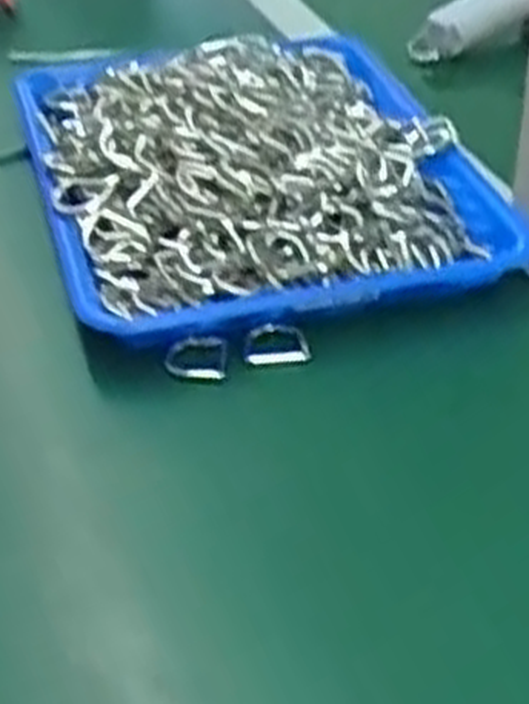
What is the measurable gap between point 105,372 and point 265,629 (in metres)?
0.169

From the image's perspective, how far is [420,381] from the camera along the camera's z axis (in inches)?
23.27

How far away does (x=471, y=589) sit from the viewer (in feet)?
2.054

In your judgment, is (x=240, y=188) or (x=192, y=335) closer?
(x=192, y=335)

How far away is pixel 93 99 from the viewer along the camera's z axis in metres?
0.768

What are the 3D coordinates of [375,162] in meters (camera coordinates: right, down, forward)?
(0.065, -0.108, 0.655)

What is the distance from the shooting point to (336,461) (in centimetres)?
59.9

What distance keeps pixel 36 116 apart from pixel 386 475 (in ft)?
1.088

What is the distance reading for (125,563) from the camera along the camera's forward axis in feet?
1.945

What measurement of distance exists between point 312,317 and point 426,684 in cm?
23.3

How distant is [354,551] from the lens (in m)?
0.616

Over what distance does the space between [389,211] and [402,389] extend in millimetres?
102

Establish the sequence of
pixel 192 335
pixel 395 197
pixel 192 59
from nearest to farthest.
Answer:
pixel 192 335, pixel 395 197, pixel 192 59

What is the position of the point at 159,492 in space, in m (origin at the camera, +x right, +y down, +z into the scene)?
(-0.056, 0.076, 0.592)

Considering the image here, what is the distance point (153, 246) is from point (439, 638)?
0.907ft

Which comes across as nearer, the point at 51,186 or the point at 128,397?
the point at 128,397

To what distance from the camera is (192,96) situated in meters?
0.683

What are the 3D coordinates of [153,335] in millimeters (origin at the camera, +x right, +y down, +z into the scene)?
(-55, -7, 565)

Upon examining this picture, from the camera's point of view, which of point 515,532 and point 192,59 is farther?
point 192,59

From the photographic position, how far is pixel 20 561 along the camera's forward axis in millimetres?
604

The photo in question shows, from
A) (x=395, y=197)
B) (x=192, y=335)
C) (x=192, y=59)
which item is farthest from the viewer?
(x=192, y=59)

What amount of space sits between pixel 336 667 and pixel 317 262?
23.4cm

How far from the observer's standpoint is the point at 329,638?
2.046 feet
